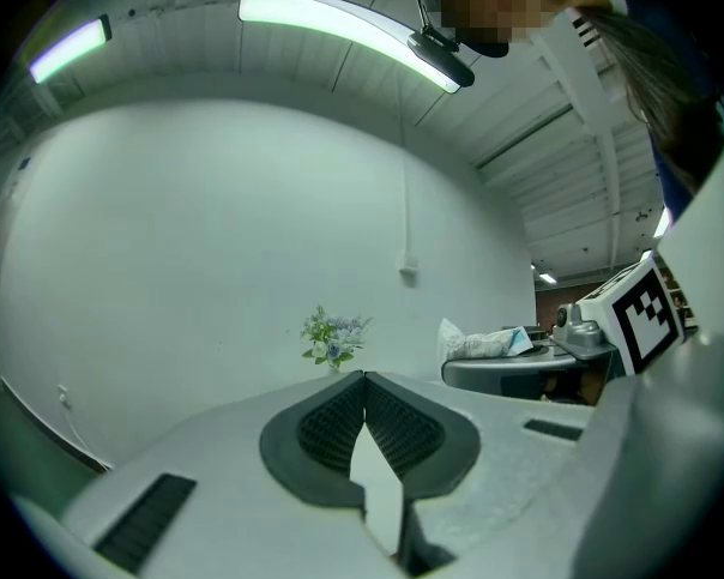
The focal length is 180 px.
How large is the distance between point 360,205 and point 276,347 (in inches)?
29.71

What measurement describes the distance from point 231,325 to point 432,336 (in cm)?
93.1

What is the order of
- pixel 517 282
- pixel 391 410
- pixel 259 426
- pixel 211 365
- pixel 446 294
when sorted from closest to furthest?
pixel 259 426
pixel 391 410
pixel 211 365
pixel 446 294
pixel 517 282

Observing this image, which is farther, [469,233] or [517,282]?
[517,282]

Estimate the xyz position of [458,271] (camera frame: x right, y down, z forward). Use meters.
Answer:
(0.638, -0.117, 1.113)

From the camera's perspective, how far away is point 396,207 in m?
0.96

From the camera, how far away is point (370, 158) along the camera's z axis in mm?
943

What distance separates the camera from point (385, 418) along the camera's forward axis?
0.08 metres

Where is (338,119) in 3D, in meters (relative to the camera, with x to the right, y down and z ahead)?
(-0.144, -1.084, 0.884)

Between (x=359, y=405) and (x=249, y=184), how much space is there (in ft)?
2.98

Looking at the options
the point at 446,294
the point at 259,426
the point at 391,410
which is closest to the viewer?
the point at 259,426

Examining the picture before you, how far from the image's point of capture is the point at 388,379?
0.10 m

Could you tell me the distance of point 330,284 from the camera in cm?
74.8

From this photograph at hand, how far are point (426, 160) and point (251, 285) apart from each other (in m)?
1.47

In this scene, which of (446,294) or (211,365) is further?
(446,294)

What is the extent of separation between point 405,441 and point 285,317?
664 millimetres

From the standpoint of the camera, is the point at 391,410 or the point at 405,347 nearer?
the point at 391,410

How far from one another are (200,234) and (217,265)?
0.15 metres

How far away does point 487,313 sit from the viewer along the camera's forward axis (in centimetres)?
120.0

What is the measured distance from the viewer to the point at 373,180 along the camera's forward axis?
0.93m

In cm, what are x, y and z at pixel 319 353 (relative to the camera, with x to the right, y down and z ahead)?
(-10.6, 15.9, 43.2)

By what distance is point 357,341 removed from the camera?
0.51 m

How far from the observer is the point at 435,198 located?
114.2 cm
